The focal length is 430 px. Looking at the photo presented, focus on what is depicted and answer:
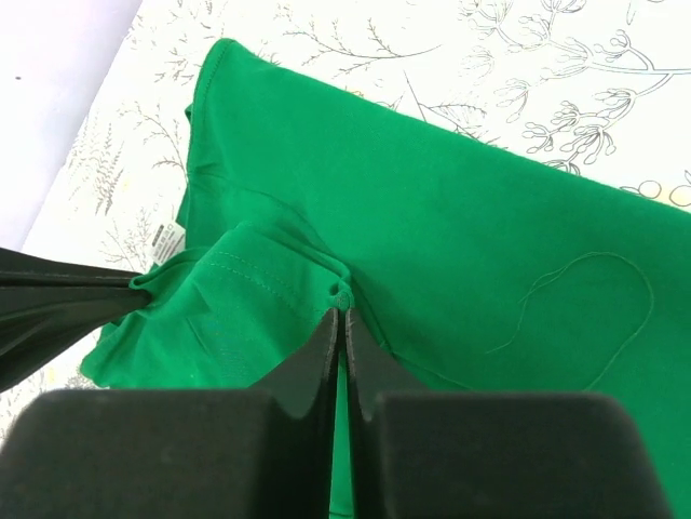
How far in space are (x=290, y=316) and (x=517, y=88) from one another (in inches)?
5.12

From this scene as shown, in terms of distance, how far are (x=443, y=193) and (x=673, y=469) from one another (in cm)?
11.4

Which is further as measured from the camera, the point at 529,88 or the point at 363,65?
the point at 363,65

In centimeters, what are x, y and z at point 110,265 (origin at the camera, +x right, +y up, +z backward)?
(-18.6, -0.1, -33.4)

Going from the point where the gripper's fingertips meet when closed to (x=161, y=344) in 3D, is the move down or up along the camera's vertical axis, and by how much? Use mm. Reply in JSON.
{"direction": "down", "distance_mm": 28}

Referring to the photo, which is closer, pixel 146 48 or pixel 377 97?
pixel 377 97

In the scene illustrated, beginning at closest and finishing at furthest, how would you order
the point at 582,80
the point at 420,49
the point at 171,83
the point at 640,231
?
the point at 640,231
the point at 582,80
the point at 420,49
the point at 171,83

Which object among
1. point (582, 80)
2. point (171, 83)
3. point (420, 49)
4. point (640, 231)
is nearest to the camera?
point (640, 231)

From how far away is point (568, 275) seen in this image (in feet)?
0.463

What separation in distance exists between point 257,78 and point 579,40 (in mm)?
158

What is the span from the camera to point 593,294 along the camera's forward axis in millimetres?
136

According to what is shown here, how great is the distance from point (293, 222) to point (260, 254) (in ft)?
0.105

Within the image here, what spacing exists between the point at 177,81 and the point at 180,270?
17.7cm

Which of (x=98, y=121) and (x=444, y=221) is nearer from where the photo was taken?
(x=444, y=221)

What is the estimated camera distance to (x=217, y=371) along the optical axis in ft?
0.738

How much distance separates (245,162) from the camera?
0.233m

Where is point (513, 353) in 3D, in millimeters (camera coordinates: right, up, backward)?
(58, -31, -147)

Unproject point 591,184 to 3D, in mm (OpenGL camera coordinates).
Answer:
(84, 27, -144)

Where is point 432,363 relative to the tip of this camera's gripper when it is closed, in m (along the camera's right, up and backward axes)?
(0.035, -0.019, -0.014)

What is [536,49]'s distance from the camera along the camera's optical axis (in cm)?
16.3

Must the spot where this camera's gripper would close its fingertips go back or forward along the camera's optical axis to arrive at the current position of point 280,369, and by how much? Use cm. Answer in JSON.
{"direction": "back", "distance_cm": 5.7}

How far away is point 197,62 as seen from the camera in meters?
0.303

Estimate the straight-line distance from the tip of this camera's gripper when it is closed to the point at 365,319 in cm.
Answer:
3.3

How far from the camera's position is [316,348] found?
10.5cm

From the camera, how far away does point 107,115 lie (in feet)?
1.236

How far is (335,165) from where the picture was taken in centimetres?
20.1

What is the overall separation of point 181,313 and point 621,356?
0.181 m
